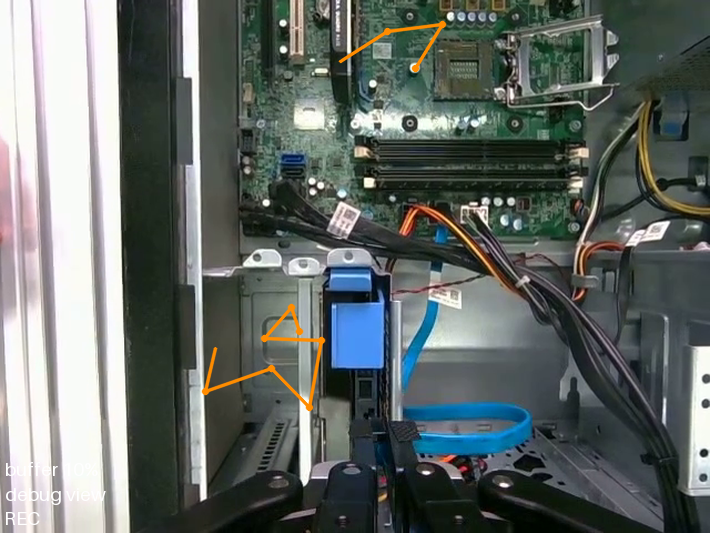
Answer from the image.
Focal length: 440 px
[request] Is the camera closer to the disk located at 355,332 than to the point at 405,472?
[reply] No.
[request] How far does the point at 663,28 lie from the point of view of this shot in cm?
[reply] 24.4 cm.
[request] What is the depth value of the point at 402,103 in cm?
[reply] 31.2 cm.
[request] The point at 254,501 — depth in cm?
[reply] 10.0 cm.
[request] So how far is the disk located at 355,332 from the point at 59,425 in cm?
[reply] 29.7 cm.
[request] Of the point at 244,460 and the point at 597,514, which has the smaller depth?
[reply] The point at 597,514.
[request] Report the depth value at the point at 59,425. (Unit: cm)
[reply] 33.9 cm.
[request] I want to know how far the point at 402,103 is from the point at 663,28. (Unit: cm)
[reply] 15.6 cm.
